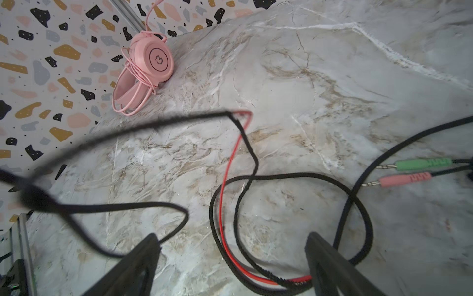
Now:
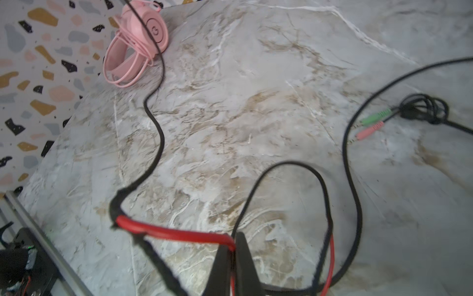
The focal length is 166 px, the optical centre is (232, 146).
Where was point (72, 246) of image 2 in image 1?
[49, 293]
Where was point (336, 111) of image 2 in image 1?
[360, 163]
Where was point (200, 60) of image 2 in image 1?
[200, 88]
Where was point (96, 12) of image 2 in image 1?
[116, 44]
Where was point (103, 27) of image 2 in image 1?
[121, 57]
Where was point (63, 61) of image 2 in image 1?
[82, 90]
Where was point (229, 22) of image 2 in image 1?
[233, 46]
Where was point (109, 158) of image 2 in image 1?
[101, 193]
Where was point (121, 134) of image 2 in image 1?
[117, 167]
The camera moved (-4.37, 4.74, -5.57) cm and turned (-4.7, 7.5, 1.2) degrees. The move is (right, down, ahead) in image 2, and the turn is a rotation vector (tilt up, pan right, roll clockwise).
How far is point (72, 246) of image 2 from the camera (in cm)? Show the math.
In image 1: (49, 293)
Lens distortion: small, but non-square pixels can throw off triangulation
Estimated depth ≈ 32.8 cm
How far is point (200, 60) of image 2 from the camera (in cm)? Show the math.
In image 1: (200, 88)
Lens distortion: small, but non-square pixels can throw off triangulation
Estimated depth ≈ 40.7 cm
